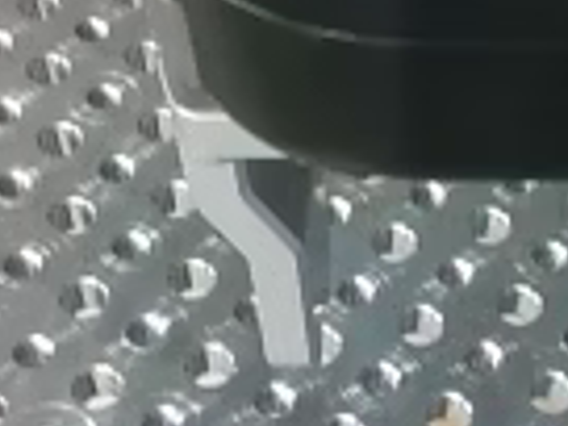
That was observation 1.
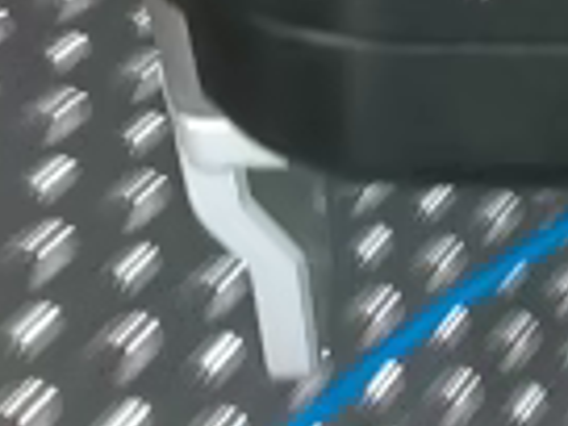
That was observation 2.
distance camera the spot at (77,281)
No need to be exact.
20 centimeters
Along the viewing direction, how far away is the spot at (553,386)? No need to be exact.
22 centimeters
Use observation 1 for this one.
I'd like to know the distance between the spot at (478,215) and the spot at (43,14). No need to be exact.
11 centimeters
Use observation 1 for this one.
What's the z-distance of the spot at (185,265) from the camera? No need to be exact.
25 centimeters
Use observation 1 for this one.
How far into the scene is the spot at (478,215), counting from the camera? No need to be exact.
26 centimeters
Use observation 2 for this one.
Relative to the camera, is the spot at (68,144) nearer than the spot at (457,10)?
Nope
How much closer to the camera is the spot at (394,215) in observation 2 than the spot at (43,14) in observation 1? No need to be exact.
7 centimeters
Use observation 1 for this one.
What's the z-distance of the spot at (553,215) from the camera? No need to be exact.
26 centimeters
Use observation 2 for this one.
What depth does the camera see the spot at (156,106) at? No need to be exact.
23 centimeters
